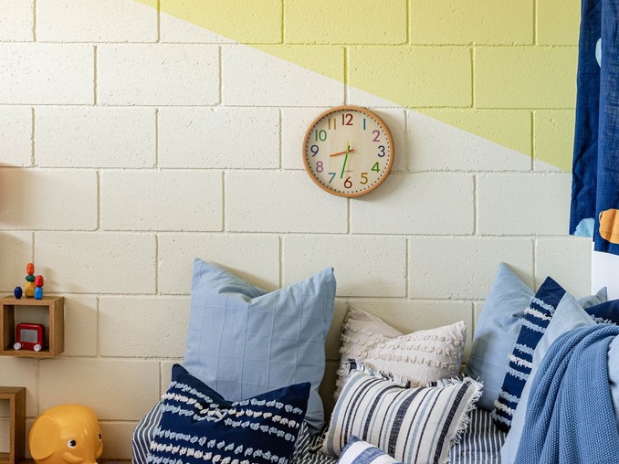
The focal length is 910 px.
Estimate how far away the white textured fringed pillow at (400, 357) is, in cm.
262.7
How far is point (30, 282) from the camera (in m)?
2.83
